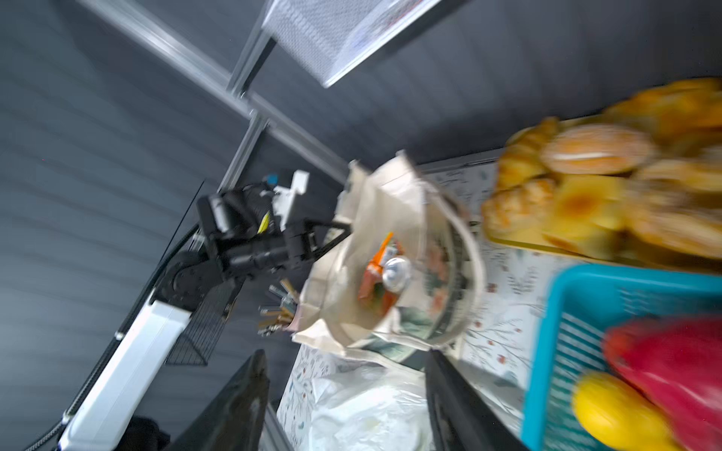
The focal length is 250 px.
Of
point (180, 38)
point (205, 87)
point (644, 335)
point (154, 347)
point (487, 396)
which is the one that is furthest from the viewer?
point (205, 87)

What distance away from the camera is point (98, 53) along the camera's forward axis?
55.9 cm

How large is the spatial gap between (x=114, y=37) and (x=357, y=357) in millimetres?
815

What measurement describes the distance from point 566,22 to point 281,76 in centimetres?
52.5

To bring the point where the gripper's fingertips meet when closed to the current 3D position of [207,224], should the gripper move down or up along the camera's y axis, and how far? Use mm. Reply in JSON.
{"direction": "up", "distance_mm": 44}

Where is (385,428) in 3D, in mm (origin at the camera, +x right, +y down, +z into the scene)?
(56, 290, 376)

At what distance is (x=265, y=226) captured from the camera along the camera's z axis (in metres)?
0.403

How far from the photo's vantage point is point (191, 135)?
657 millimetres

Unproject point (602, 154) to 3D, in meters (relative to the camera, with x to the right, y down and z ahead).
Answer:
(0.315, -0.075, 0.312)

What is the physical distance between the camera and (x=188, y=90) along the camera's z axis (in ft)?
2.144

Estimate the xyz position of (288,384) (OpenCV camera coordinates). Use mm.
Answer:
(-175, 455, 747)

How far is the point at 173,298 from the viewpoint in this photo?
339mm

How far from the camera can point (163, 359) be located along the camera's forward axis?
345 millimetres

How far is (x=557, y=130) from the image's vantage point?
418 mm

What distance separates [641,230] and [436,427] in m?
0.324

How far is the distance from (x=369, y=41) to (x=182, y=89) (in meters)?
0.589

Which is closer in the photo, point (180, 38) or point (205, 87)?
point (180, 38)

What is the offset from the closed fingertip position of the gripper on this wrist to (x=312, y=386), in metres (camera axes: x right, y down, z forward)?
(-0.093, 0.359, 0.570)

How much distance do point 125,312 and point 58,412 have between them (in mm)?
205

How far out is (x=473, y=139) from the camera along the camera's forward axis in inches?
21.76

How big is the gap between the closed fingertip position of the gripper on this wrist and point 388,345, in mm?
259

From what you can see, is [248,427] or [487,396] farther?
[487,396]

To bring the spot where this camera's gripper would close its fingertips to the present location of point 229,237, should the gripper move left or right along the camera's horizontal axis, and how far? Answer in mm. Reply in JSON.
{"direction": "left", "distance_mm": 172}

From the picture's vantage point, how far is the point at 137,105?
0.597m

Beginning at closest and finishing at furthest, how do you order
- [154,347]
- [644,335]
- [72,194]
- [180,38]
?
[644,335]
[154,347]
[72,194]
[180,38]

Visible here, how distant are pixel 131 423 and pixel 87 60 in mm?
678

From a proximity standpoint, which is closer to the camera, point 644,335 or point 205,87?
point 644,335
